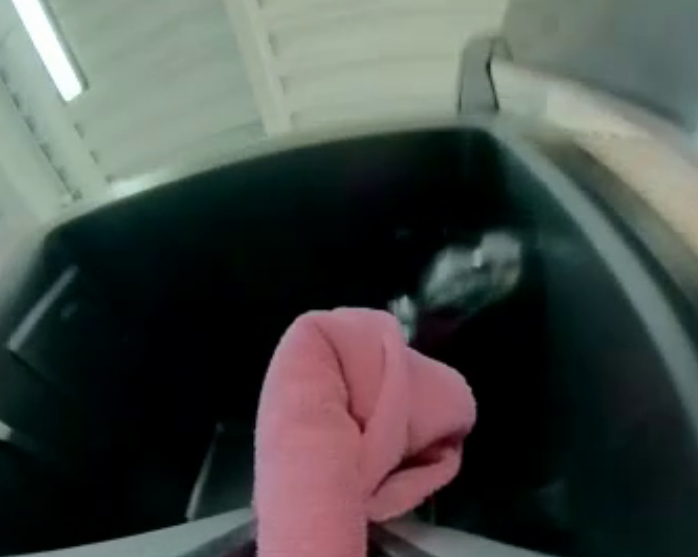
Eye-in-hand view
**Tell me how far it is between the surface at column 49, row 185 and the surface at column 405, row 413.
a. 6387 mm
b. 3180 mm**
b.

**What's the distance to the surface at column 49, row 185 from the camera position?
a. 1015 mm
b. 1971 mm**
b.

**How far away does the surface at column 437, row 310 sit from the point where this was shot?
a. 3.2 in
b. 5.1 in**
b.

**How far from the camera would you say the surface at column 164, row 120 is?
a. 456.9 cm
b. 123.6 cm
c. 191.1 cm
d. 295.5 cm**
c.

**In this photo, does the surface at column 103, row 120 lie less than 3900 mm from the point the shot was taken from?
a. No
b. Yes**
b.

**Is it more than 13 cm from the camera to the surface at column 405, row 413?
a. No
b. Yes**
a.

